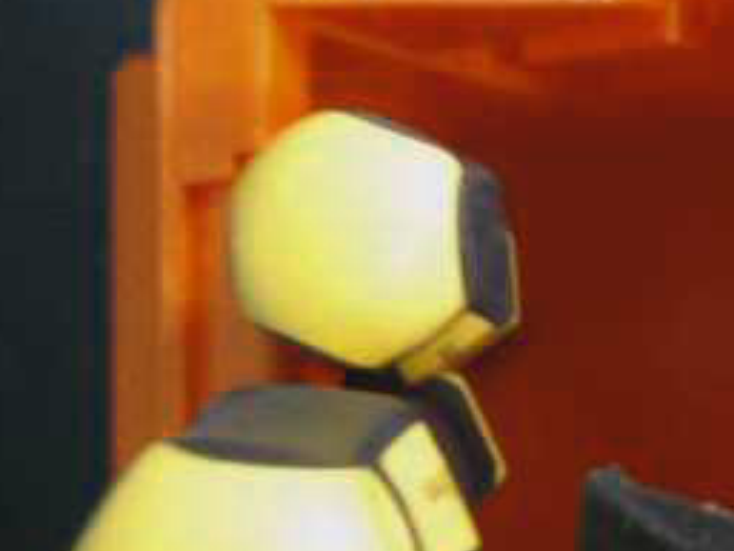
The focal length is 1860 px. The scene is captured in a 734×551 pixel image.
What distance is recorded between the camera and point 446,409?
206mm

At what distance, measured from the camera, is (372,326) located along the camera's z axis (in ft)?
0.591

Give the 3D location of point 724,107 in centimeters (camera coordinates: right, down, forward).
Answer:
(6.0, -2.8, 32.2)

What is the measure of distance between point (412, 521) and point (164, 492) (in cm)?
2.2

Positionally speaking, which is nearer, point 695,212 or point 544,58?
point 544,58

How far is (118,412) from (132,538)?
9.1 centimetres

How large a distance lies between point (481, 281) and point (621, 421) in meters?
0.172

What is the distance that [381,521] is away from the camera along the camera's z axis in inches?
5.66

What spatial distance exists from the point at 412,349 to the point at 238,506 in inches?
2.06

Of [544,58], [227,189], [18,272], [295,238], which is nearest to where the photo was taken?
[295,238]

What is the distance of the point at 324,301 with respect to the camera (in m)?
0.179

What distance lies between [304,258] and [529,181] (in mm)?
184

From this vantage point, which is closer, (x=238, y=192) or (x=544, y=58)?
(x=238, y=192)

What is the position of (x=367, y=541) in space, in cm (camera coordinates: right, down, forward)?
(0.0, 2.0, 14.1)

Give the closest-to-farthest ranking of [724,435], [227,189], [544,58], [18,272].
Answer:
[227,189] → [544,58] → [724,435] → [18,272]

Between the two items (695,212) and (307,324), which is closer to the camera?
(307,324)

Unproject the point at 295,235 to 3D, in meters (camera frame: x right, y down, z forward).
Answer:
(-0.007, -0.004, 0.178)

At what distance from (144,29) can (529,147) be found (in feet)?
0.513

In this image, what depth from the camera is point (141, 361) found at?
0.747 ft

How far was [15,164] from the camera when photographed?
0.424 metres

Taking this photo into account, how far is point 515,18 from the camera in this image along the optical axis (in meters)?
0.226

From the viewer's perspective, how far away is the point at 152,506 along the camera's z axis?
14.0cm

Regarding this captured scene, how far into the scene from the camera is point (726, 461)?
34.7 cm
